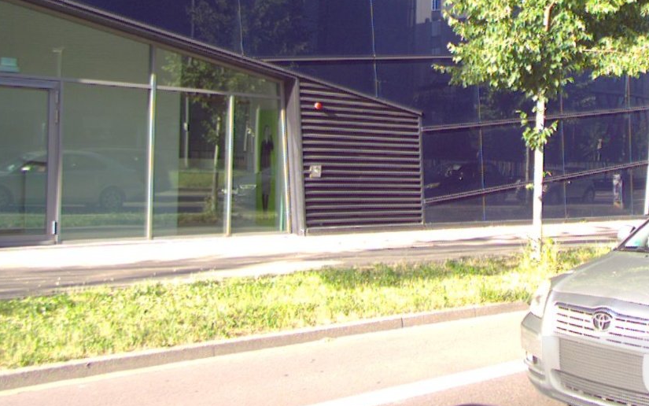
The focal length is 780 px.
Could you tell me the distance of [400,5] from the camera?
14411 millimetres

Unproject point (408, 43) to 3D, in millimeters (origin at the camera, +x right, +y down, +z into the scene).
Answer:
(1606, -2905, 14621)

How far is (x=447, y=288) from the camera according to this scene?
8.86 metres

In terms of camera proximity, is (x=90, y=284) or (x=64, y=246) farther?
(x=64, y=246)

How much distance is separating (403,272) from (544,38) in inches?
143

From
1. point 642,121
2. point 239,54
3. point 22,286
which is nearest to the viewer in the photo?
point 22,286

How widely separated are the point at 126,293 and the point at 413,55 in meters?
8.32

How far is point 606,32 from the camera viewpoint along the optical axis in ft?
34.0

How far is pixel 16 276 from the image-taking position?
29.2ft

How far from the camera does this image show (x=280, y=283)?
8.85m

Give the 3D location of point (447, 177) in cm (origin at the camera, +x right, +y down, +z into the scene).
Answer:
(246, -49, 1540)

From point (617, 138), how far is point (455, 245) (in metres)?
8.20

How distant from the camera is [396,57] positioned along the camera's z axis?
14300 millimetres

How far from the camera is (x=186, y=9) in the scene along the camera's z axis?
1205 cm

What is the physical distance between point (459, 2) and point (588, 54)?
2013mm

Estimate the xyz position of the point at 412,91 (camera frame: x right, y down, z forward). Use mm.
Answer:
(1693, -2036, 14733)

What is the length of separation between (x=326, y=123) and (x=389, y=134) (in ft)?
4.79

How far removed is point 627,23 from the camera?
11.1 meters

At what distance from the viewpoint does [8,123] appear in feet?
42.1

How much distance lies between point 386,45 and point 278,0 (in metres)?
2.37

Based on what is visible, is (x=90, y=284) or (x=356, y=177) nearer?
(x=90, y=284)

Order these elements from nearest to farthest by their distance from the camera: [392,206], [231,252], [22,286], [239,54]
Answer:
[22,286] → [231,252] → [239,54] → [392,206]

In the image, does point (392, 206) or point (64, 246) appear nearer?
point (64, 246)
